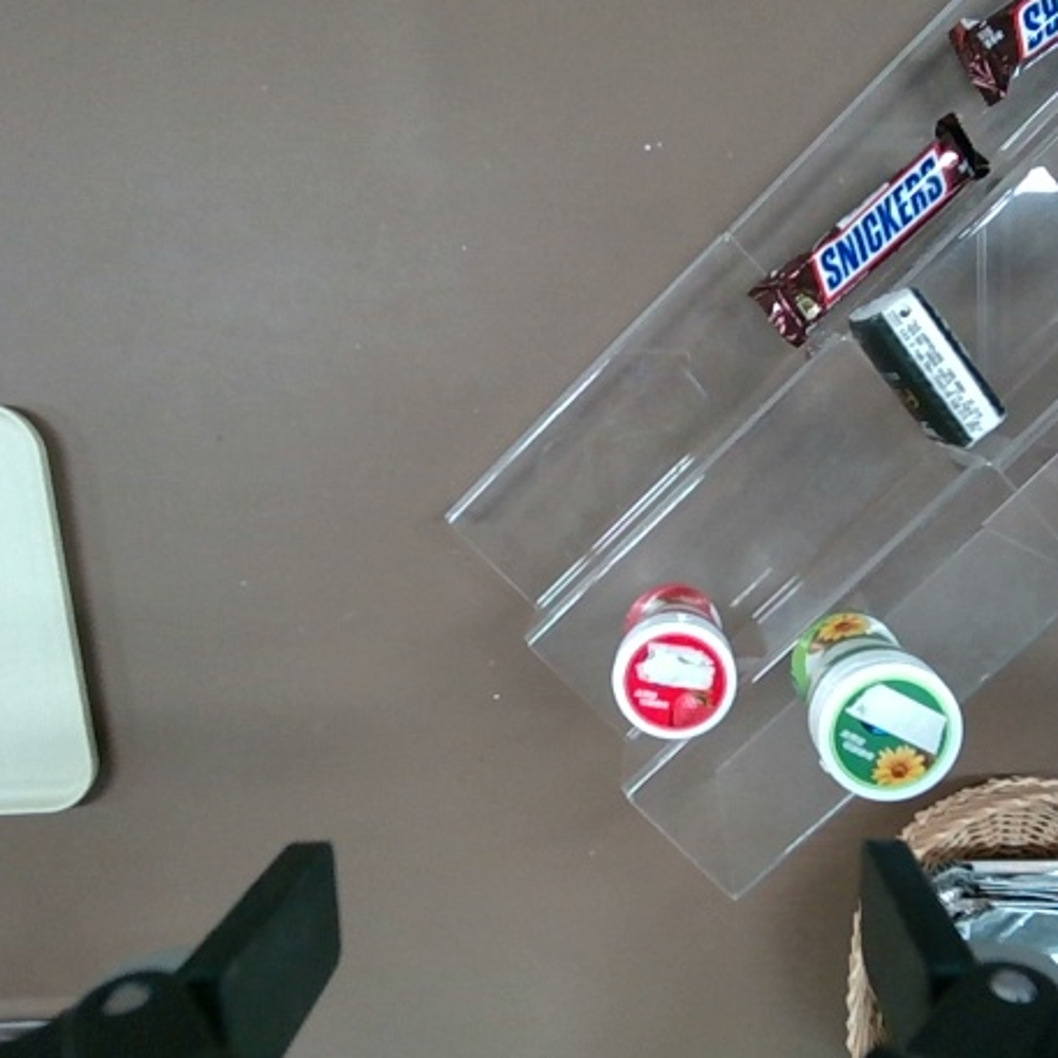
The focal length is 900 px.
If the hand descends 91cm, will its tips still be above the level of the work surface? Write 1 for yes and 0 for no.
0
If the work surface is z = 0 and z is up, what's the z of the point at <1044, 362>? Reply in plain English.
It's 2cm up.
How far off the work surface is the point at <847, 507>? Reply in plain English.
Its height is 8cm.
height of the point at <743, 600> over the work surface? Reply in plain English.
Its height is 9cm.
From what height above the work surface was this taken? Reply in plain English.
The camera is at 55cm.
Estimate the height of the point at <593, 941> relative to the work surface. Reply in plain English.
Its height is 0cm.
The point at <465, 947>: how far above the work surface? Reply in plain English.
It's 0cm up.
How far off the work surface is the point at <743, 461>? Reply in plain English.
It's 8cm up.
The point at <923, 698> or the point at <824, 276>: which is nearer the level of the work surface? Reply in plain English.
It's the point at <824, 276>.
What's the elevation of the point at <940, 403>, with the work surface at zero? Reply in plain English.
Its height is 14cm.
